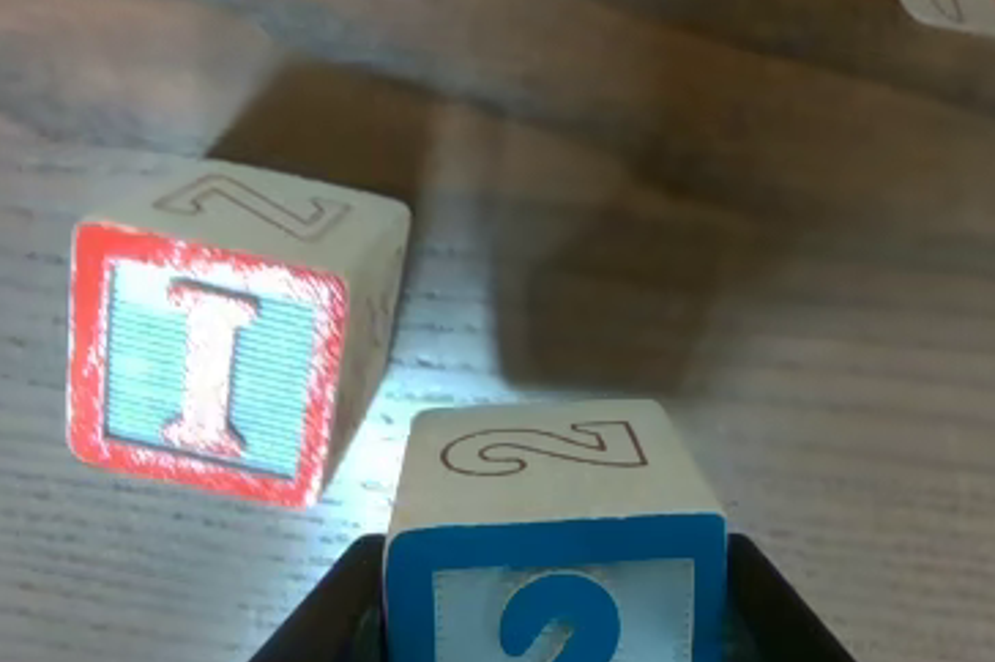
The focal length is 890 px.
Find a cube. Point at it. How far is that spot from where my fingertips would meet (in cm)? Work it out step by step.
Where the fingertips would meet: at (538, 586), depth ≈ 9.5 cm
Cube: at (556, 553), depth ≈ 7.7 cm
Forward = object depth − fingertip depth = 7.7 − 9.5 = -1.8 cm
Right of the fingertips ≈ 0.2 cm
Down from the fingertips ≈ -0.9 cm
Straight-line distance = √(forward² + right² + down²) = √((-1.8)² + 0.2² + (-0.9)²) = 2.0 cm
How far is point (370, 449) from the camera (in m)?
0.13
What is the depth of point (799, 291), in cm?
12.1
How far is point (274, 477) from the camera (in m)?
0.10
